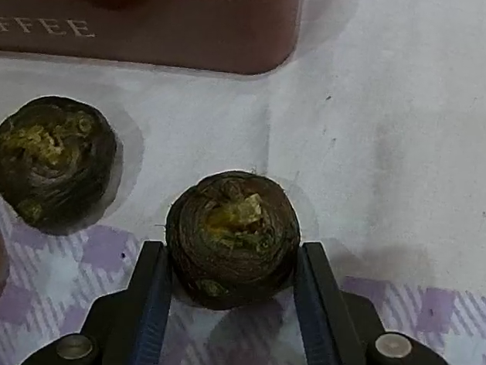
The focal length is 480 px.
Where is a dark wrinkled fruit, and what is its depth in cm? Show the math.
Location: (231, 233)
Endpoints: (216, 174), (251, 302)
Span in pixels = √((251 − 216)² + (302 − 174)²) = 133 px
Real span ≈ 3.3 cm
Depth = focal length × real span ÷ span in pixels = 480 × 3.3 ÷ 133 = 11.9 cm
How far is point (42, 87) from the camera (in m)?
0.16
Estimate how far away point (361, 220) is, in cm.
13.3
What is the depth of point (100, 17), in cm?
13.3
